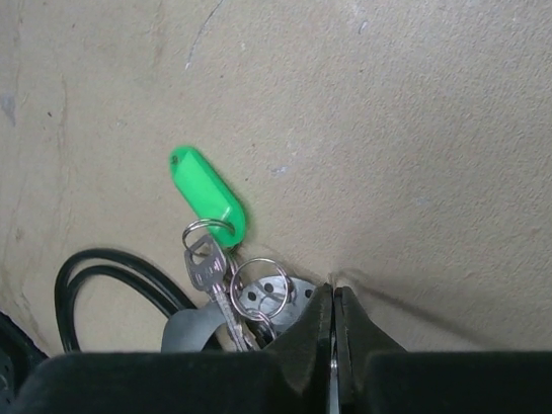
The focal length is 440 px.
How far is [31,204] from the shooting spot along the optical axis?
289 mm

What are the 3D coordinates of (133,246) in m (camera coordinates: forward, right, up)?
(0.235, -0.071, -0.020)

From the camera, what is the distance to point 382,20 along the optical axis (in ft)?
0.409

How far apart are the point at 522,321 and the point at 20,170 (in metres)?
0.281

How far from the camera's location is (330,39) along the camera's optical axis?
0.136 m

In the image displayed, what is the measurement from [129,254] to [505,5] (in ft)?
0.671

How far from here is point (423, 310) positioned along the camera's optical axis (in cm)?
14.3

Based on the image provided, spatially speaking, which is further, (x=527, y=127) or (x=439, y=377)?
(x=527, y=127)

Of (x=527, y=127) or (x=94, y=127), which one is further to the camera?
(x=94, y=127)

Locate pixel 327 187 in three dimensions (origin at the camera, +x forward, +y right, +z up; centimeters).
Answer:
(15.3, 1.8, 0.7)

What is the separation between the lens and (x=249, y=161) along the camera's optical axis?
171mm

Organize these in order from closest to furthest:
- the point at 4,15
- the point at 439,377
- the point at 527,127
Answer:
the point at 439,377, the point at 527,127, the point at 4,15

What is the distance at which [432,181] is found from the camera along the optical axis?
128 mm

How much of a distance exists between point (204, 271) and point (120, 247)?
0.242 ft

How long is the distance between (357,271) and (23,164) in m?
0.220

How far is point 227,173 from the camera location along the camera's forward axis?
180 mm

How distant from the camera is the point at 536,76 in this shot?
0.104 m

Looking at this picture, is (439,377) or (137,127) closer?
(439,377)

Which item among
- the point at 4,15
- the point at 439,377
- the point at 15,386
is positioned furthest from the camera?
the point at 15,386

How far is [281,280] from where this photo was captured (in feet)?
0.569

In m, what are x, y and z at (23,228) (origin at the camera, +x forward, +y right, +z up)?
(0.305, -0.159, -0.014)

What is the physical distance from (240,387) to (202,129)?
0.157 metres

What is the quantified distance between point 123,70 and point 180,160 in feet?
0.159
